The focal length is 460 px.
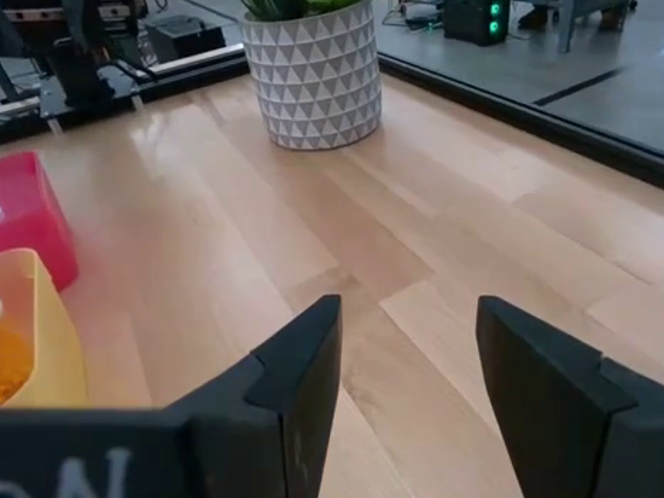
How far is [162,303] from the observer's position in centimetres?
32.2

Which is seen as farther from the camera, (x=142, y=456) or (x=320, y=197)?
(x=320, y=197)

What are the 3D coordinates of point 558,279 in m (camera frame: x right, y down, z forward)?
(0.143, 0.019, 0.280)

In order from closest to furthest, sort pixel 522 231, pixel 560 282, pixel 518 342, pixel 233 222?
pixel 518 342 → pixel 560 282 → pixel 522 231 → pixel 233 222

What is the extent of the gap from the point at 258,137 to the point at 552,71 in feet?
10.869

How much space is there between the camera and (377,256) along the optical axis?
1.070ft

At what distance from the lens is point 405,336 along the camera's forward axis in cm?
26.5

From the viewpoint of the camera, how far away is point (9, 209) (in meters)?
0.336

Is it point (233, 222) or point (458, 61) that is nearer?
point (233, 222)

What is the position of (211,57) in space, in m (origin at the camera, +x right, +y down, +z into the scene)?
(-0.202, -0.323, 0.782)

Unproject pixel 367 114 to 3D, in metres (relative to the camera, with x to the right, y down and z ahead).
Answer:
(0.038, -0.140, 0.474)

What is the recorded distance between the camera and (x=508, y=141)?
1.426 ft

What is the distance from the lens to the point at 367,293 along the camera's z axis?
0.976ft

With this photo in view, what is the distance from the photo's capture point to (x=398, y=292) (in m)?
0.294

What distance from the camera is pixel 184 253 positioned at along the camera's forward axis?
1.200 feet

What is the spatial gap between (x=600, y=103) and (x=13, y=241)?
3081mm

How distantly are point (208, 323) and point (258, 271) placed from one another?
54mm

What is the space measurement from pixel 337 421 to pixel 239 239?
184mm

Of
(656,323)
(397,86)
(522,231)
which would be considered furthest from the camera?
(397,86)

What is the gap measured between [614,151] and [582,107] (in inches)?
106.34

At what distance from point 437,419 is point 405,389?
0.91 inches

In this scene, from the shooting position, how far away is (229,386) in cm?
6.6
